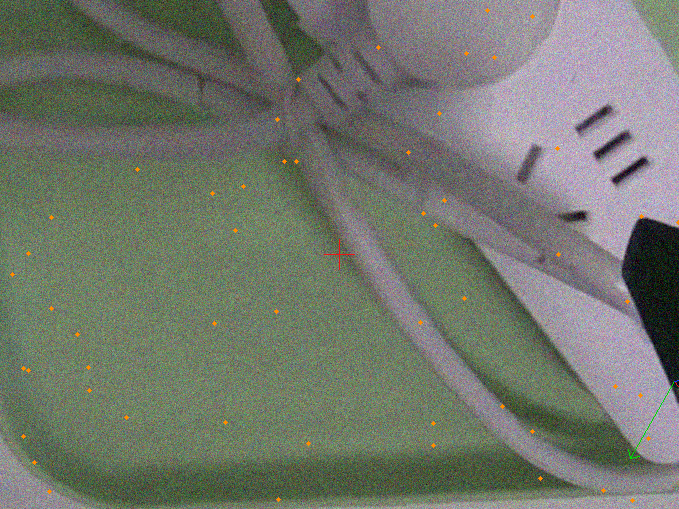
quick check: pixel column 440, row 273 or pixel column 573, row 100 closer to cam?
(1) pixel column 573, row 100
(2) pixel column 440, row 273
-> 1
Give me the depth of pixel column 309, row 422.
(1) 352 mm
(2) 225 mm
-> 2
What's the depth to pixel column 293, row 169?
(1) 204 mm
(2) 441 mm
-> 1
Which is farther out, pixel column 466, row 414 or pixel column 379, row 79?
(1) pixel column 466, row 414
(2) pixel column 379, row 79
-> 1
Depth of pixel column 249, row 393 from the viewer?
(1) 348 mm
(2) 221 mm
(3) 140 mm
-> 2
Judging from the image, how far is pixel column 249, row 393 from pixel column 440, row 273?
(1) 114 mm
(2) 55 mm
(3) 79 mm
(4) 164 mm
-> 2
